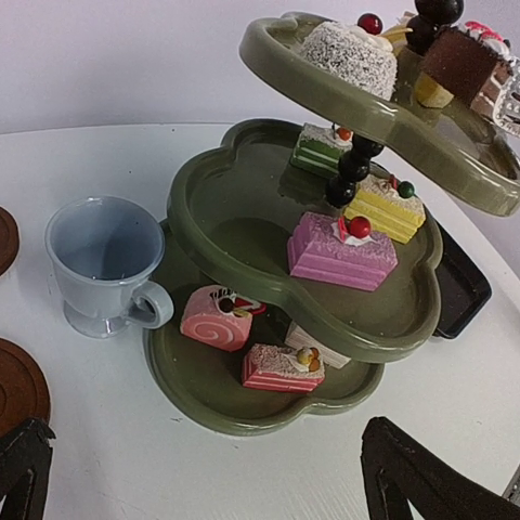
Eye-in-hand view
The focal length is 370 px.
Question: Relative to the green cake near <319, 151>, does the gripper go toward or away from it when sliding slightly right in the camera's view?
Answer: Toward

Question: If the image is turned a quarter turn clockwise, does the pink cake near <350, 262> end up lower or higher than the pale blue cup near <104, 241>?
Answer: Lower

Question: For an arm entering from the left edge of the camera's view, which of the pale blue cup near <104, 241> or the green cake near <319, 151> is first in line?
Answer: The pale blue cup

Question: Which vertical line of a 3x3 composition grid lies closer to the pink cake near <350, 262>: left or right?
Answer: Right

